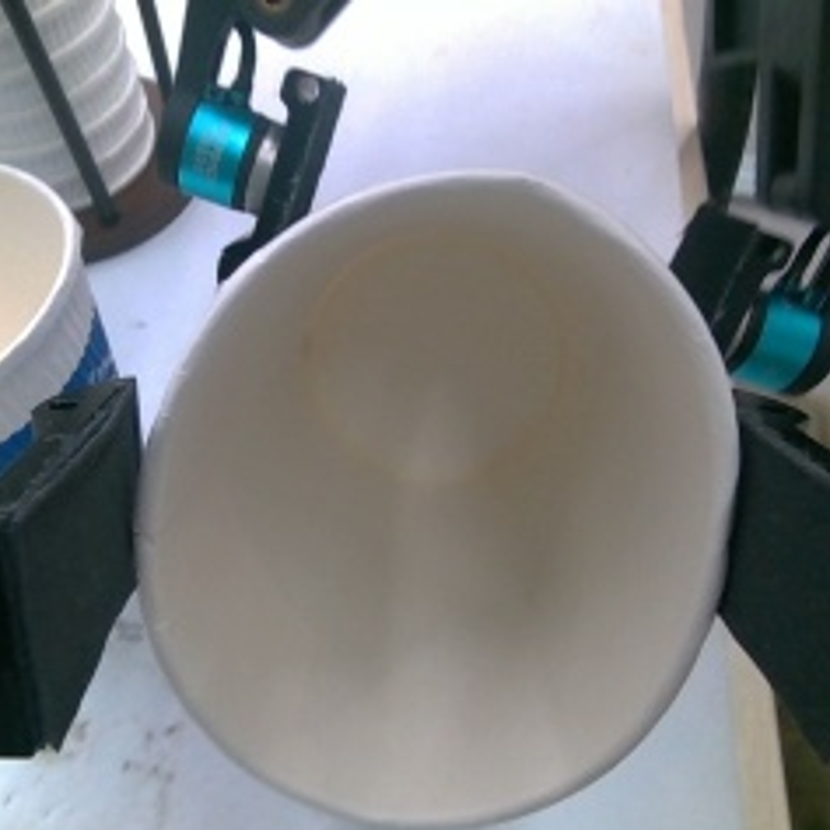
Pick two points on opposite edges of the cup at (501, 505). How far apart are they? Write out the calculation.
Physical size ≈ 6.5 cm
Endpoints: (149, 459), (722, 535)
Size in pixels = sqrt((722 - 149)^2 + (535 - 459)^2) = 578 px
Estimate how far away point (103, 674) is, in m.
0.210
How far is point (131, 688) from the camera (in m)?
0.208
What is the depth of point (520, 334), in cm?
12.6
